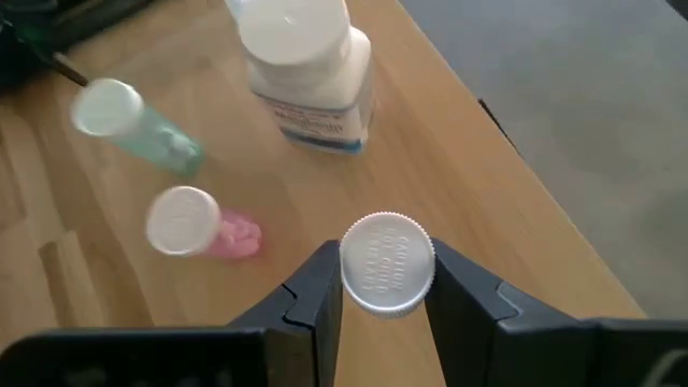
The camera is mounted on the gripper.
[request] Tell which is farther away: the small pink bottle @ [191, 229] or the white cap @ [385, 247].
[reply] The small pink bottle
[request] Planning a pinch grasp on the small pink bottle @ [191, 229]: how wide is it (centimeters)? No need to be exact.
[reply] 2cm
